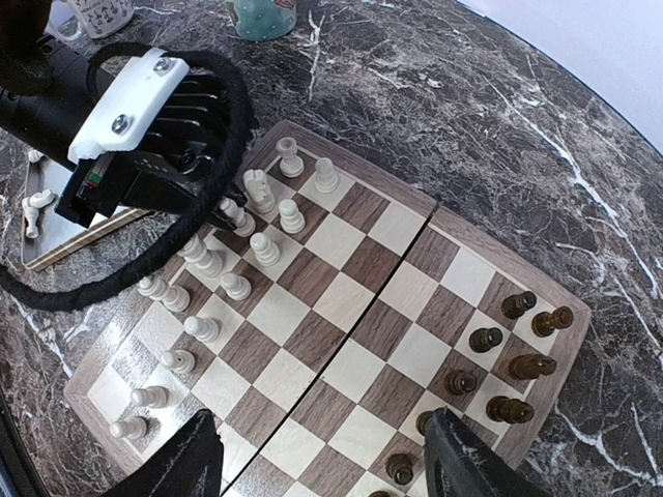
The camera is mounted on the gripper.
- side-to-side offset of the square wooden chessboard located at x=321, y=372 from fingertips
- 0.1 centimeters to the left.
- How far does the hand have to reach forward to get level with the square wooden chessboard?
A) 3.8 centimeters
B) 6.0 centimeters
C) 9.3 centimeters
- C
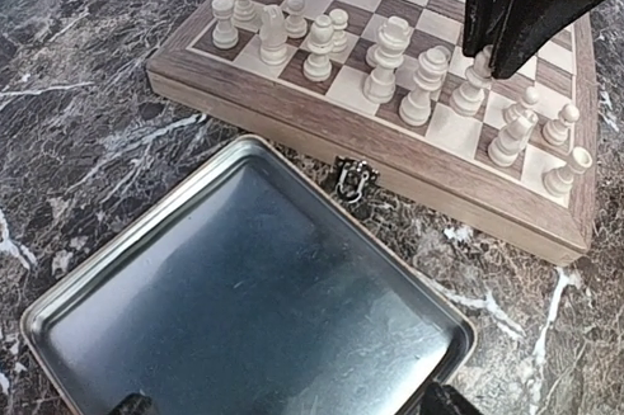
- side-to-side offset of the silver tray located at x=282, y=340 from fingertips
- 0.2 centimeters to the left.
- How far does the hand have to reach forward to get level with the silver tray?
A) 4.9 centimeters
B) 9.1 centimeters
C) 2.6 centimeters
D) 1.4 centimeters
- B
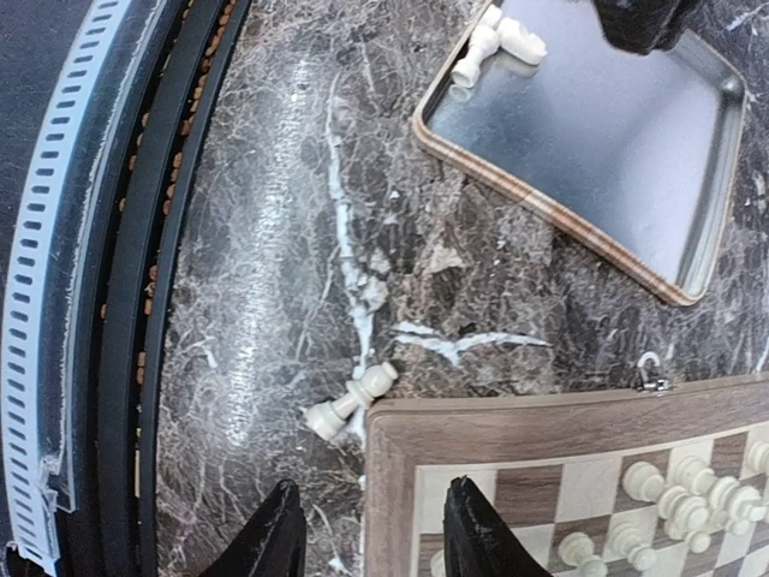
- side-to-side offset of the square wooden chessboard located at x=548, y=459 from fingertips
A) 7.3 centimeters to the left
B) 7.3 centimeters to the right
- B
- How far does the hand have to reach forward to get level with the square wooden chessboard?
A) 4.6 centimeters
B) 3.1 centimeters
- A
